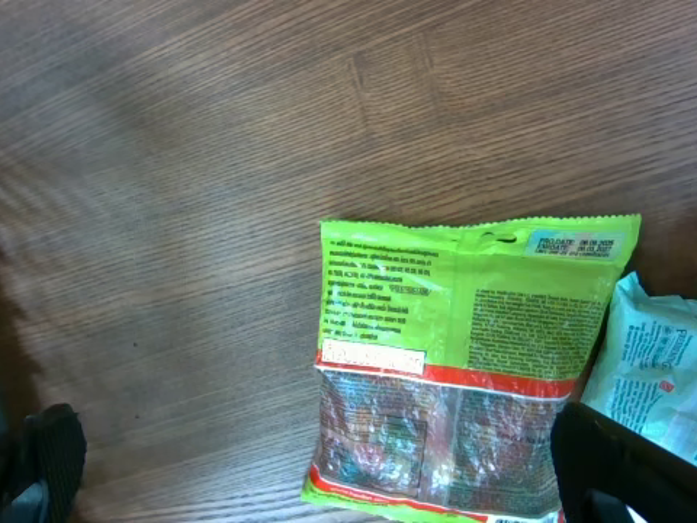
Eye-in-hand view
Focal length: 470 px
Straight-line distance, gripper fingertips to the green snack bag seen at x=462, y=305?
It's 14.3 centimetres.

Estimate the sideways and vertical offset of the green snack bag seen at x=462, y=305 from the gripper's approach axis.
Go 6.6 centimetres to the right and 4.3 centimetres down.

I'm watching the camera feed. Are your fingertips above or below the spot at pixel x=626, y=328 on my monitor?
The fingertips appear below the spot at pixel x=626, y=328 in the image.

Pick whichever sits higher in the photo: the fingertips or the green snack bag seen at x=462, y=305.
In the photo, the green snack bag seen at x=462, y=305 appears higher than the fingertips.

